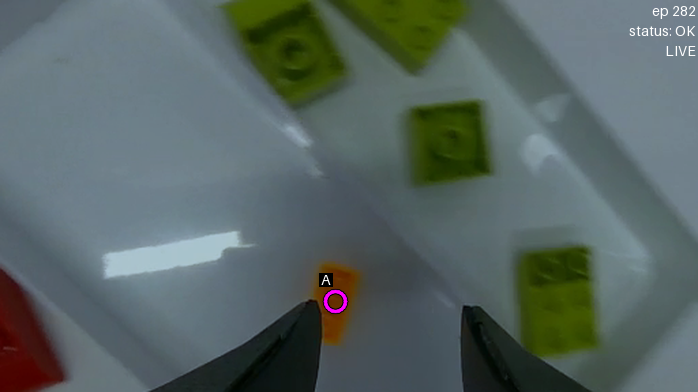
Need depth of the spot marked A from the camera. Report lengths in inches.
9 in
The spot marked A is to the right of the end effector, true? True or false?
false
